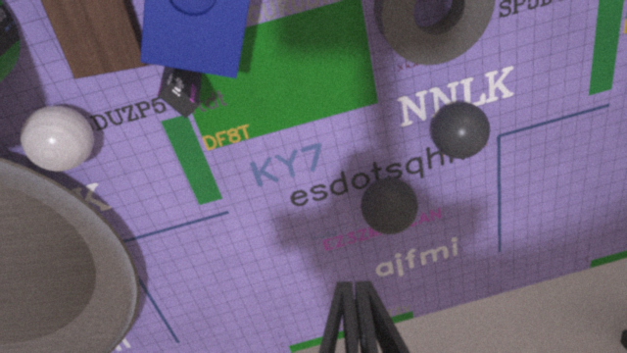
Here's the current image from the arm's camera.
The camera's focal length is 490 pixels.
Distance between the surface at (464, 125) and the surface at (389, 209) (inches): 3.0
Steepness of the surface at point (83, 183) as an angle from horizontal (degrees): 0
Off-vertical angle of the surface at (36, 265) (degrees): 90
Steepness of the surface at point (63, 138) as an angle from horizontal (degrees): 37
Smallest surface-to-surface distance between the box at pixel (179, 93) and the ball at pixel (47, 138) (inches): 2.4
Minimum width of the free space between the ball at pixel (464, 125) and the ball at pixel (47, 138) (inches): 8.8
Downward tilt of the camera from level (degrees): 55
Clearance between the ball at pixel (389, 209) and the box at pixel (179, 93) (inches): 5.7
